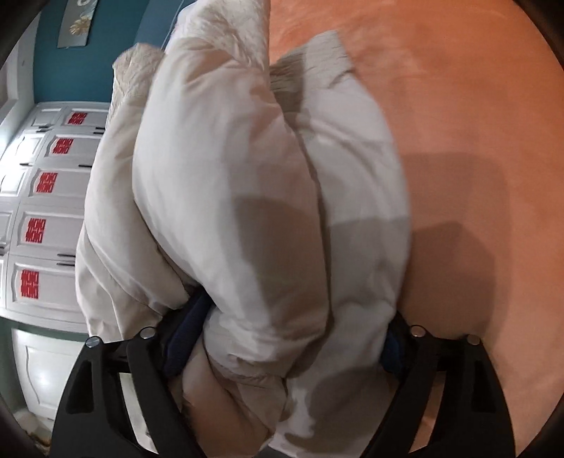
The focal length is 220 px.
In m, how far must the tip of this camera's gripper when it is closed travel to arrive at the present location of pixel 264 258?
0.070

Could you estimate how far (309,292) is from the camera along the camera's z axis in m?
0.073

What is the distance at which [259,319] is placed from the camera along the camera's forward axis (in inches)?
2.68

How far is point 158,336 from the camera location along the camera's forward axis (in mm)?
68

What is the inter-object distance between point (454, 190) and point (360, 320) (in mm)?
68

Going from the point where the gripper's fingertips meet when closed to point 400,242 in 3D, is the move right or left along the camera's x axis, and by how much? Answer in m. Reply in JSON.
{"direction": "right", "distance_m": 0.044}

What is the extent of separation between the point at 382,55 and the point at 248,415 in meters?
0.198

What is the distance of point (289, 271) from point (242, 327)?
0.027 m

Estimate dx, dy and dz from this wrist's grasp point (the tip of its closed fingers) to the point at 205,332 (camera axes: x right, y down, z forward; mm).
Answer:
(-35, 7, -46)

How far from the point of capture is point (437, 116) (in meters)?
0.071

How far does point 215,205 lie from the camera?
0.063 metres

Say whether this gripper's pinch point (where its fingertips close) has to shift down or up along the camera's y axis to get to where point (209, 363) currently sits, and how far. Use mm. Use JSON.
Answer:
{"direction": "down", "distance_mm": 20}

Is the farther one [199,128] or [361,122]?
[361,122]

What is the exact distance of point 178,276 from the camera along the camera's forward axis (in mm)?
90

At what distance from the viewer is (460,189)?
0.226ft

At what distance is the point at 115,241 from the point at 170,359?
5.4 cm

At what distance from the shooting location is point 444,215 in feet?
0.242

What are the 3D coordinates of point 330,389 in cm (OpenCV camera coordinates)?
(2.0, 6.8, 7.4)

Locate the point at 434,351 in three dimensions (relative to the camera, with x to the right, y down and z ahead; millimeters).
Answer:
(56, 45, 57)

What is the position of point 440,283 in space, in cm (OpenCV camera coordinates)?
(6.8, 2.3, 7.4)

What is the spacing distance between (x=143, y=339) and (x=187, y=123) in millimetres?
81

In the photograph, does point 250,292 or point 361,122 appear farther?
point 361,122

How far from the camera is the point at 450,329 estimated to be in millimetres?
67

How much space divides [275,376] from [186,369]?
1.50 inches
